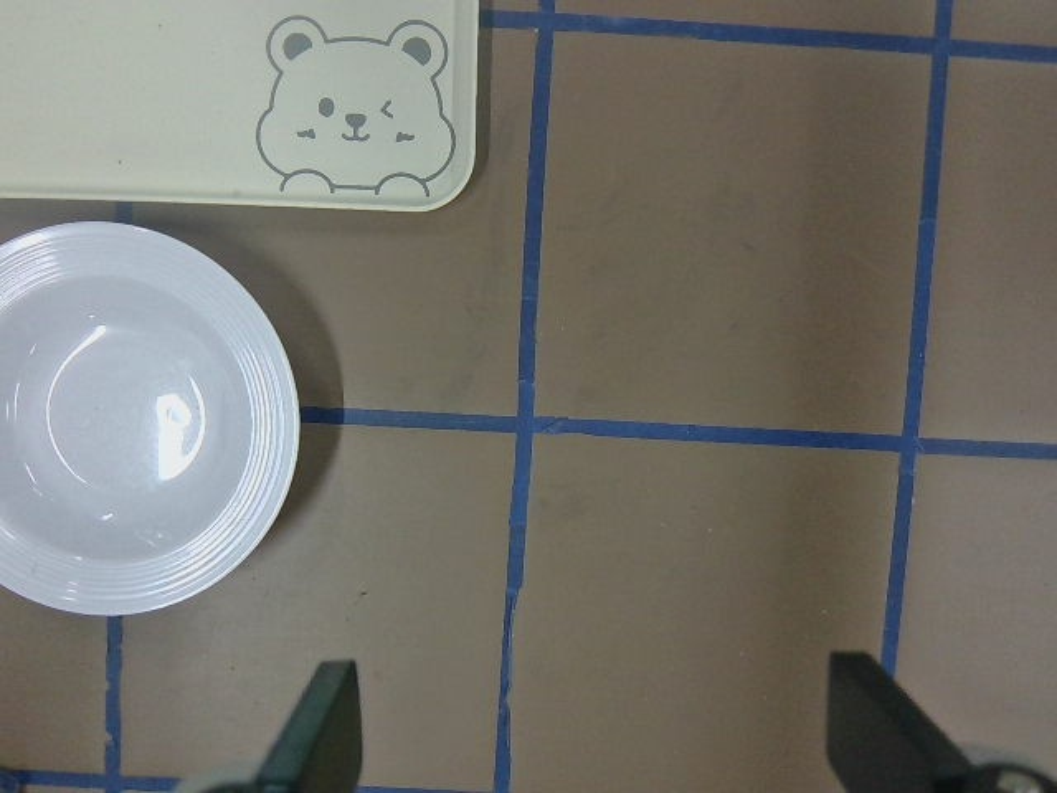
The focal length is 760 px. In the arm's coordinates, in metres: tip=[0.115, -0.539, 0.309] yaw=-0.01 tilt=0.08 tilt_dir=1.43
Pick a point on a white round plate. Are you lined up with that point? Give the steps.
White round plate: pixel (149, 395)
Where the gripper would land: (549, 484)
Offset right in the picture ≈ -0.240 m
Offset up in the picture ≈ 0.060 m
Picture right, in the arm's axes = (cos(yaw), sin(yaw)) = (cos(-0.01), sin(-0.01)) = (1.000, -0.010)
Picture up, in the arm's axes = (-sin(yaw), cos(yaw)) = (0.010, 1.000)
Move = offset right × picture right + offset up × picture up = -0.240 × (1.000, -0.010) + 0.060 × (0.010, 1.000) = (-0.239, 0.062) m
Goal = tip + move = (0.115, -0.539) + (-0.239, 0.062) = (-0.124, -0.477) m
Distance to move = √((-0.239)² + 0.062²) = 0.247 m
Lined up (within 0.02 m)? 0.247 ≥ 0.02, so no
